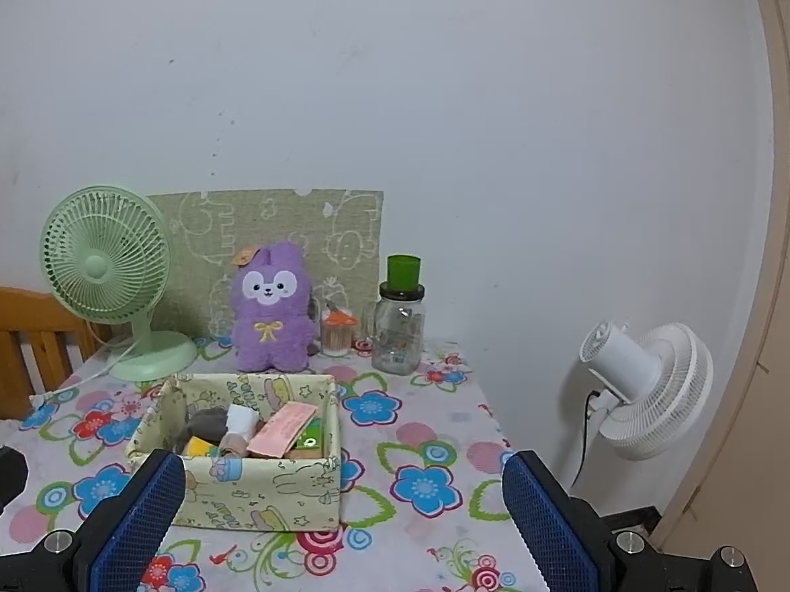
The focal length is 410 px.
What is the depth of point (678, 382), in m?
0.55
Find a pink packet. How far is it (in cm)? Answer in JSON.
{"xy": [284, 426], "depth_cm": 41.7}
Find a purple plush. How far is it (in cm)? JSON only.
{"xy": [273, 332], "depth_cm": 65.3}
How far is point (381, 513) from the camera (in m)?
0.40
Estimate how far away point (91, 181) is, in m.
0.66
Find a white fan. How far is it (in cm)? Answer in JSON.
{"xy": [657, 378], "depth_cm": 60.4}
